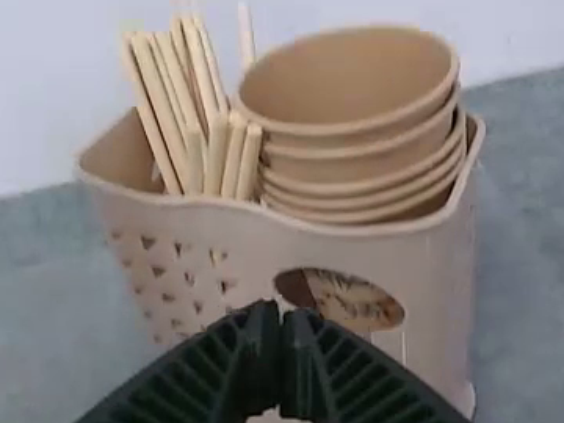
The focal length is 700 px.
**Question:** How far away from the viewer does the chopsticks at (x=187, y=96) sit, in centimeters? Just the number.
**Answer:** 28.5

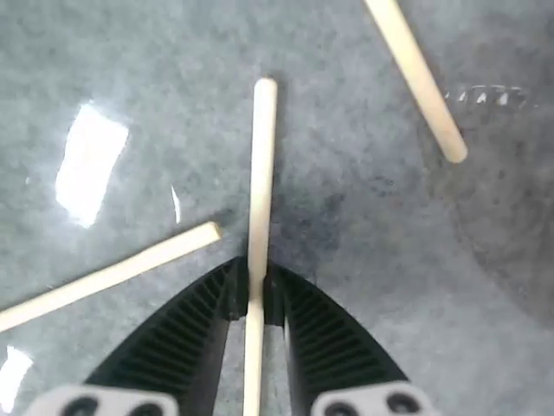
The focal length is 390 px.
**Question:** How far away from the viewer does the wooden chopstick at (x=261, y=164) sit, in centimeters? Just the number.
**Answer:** 10.5

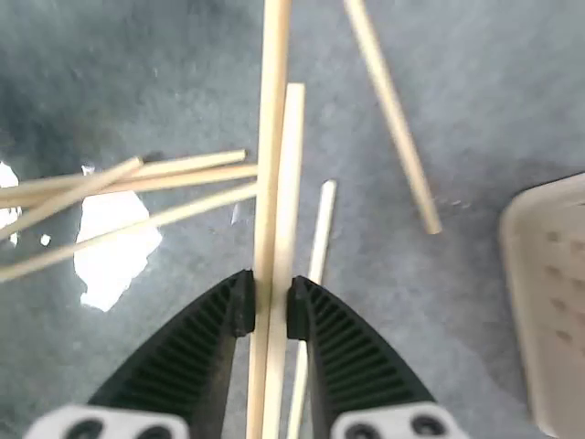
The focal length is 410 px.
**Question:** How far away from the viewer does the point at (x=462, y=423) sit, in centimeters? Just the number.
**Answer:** 23.3

